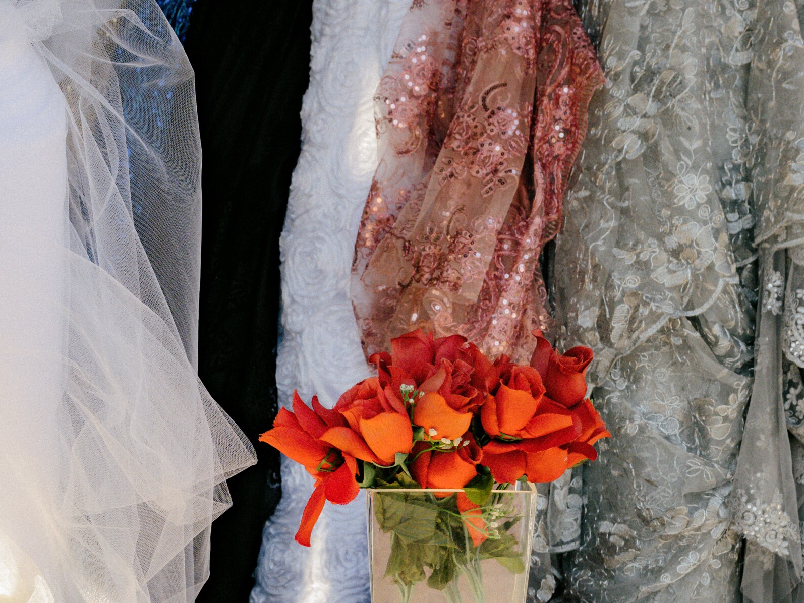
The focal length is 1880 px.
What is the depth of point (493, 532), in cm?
156.1
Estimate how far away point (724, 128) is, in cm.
235.8
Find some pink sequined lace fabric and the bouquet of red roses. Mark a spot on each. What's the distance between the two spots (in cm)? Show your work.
Pink sequined lace fabric: pixel (474, 145), depth: about 225.9 cm
Bouquet of red roses: pixel (446, 427), depth: about 150.8 cm
Difference in the image plane: about 39.8 cm
Depth difference = 225.9 - 150.8 = 75.1 cm
Total distance = sqrt(difference in the image plane^2 + depth difference^2) = sqrt(39.8^2 + 75.1^2) = 85.0 cm
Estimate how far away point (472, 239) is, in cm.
226.2
